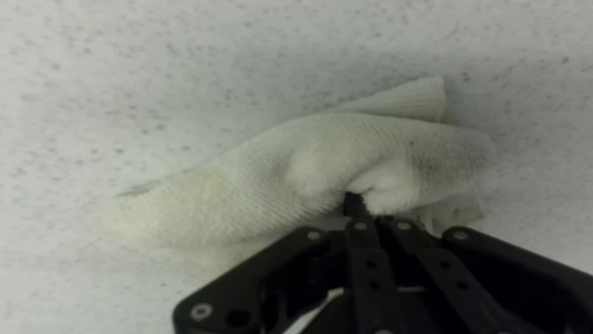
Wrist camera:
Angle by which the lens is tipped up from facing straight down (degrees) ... 30
